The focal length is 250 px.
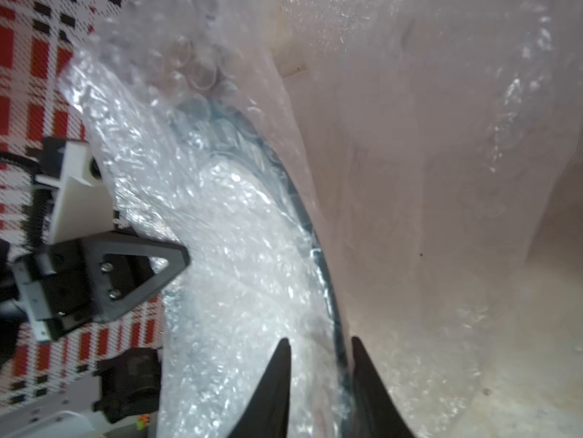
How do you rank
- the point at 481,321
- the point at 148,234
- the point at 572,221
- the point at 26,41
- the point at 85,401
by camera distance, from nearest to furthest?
the point at 572,221
the point at 481,321
the point at 148,234
the point at 85,401
the point at 26,41

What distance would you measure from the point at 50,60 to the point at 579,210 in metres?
0.817

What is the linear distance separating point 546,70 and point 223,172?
19.0cm

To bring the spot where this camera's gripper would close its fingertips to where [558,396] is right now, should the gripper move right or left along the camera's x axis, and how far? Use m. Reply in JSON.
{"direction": "right", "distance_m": 0.138}

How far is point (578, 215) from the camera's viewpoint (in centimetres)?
12.0

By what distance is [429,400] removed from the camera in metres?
0.174

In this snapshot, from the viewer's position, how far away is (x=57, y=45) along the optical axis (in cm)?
53.5

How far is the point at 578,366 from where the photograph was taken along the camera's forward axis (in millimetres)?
118

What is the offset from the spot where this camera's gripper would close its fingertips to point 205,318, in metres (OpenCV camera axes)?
(-0.066, 0.013, 0.077)

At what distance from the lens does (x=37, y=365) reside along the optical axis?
613 mm

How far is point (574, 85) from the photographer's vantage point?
12.2cm

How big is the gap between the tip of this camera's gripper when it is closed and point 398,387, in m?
0.147

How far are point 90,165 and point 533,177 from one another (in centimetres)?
30.7

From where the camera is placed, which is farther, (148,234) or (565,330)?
(148,234)

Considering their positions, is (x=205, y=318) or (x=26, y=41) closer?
(x=205, y=318)

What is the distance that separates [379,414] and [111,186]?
185mm

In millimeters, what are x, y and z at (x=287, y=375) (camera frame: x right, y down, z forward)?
(-1, 46, 79)

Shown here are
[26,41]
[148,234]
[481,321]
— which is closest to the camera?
[481,321]

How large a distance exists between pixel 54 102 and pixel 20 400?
619 millimetres

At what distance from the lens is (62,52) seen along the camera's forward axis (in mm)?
540

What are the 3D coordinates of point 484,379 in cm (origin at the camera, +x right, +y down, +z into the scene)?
(12.5, 9.6, 14.9)

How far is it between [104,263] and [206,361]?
112 millimetres

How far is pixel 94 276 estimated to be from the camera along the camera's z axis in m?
0.207

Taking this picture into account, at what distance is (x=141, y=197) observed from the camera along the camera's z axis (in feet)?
0.538

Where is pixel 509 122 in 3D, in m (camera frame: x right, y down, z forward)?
(0.138, -0.057, 0.143)

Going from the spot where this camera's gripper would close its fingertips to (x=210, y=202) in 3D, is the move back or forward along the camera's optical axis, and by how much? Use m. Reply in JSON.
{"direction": "forward", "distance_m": 0.026}

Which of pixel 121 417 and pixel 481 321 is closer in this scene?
pixel 481 321
